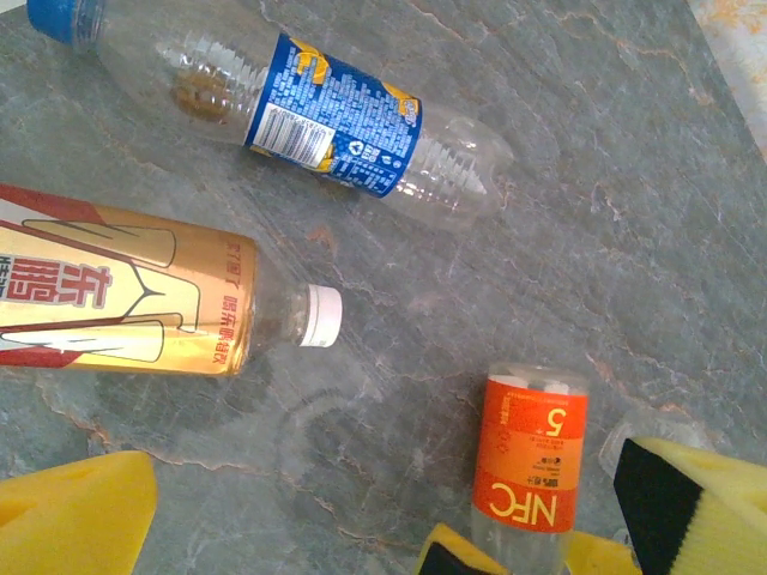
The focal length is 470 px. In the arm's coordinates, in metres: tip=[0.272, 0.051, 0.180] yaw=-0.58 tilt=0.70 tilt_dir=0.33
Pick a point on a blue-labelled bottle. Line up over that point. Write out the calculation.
Blue-labelled bottle: at (209, 66)
Going straight down, the gripper lands at: (238, 380)
Offset right in the image: about -0.022 m
Offset up in the image: about 0.142 m
Image right, in the arm's axes = (cos(yaw), sin(yaw)) = (cos(-0.58), sin(-0.58)) = (0.836, -0.548)
Image up, in the arm's axes = (-sin(yaw), cos(yaw)) = (0.548, 0.836)
Move = offset right * image right + offset up * image up = -0.022 * (0.836, -0.548) + 0.142 * (0.548, 0.836) = (0.059, 0.131) m
Target = tip + move = (0.272, 0.051) + (0.059, 0.131) = (0.331, 0.182) m
Length of the move = sqrt(0.059^2 + 0.131^2) = 0.144 m
Lined up before moving (within 0.02 m)? 0.144 >= 0.02, so no
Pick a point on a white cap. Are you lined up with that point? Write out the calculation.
White cap: at (326, 306)
Going straight down, the gripper lands at: (238, 380)
Offset right in the image: about 0.032 m
Offset up in the image: about 0.037 m
Image right, in the arm's axes = (cos(yaw), sin(yaw)) = (cos(-0.58), sin(-0.58)) = (0.836, -0.548)
Image up, in the arm's axes = (-sin(yaw), cos(yaw)) = (0.548, 0.836)
Move = offset right * image right + offset up * image up = 0.032 * (0.836, -0.548) + 0.037 * (0.548, 0.836) = (0.047, 0.013) m
Target = tip + move = (0.272, 0.051) + (0.047, 0.013) = (0.319, 0.064) m
Length of the move = sqrt(0.047^2 + 0.013^2) = 0.049 m
Lined up (within 0.02 m)? 0.049 >= 0.02, so no
